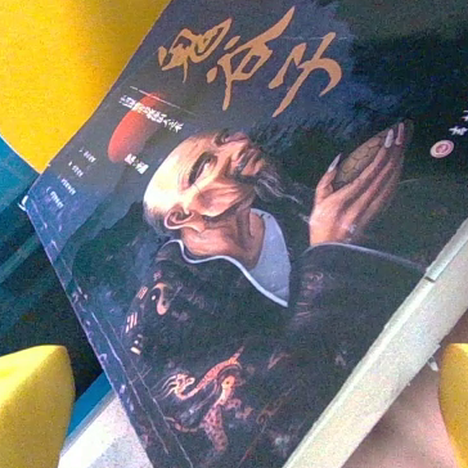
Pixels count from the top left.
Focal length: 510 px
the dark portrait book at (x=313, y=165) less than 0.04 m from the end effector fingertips No
